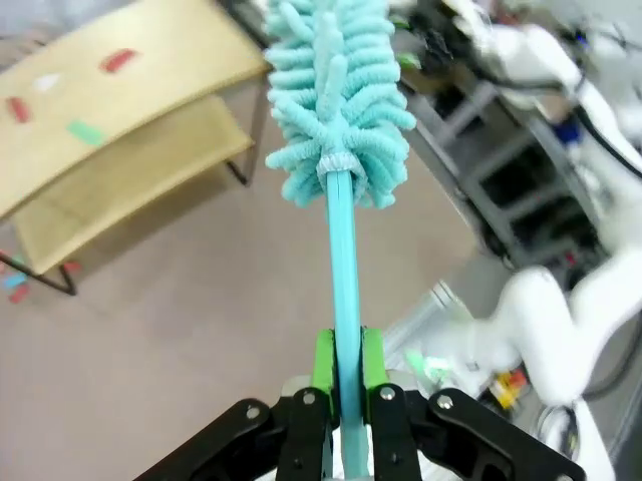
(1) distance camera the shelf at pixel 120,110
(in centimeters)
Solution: 32.0 cm
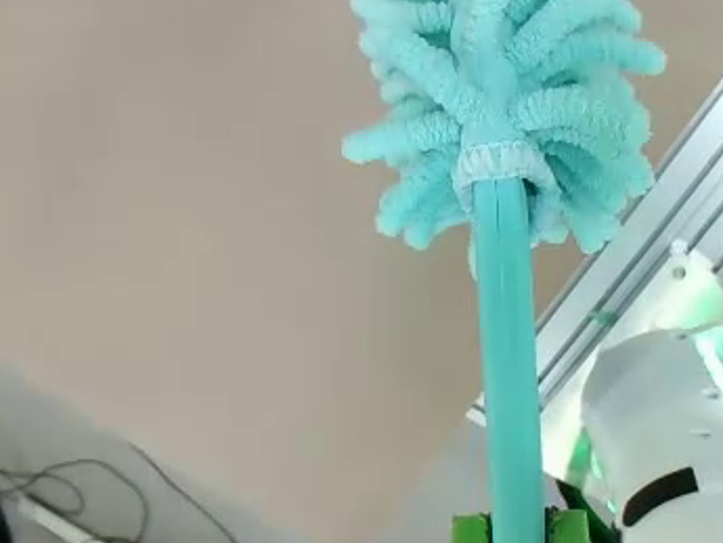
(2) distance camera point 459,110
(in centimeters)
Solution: 13.0 cm
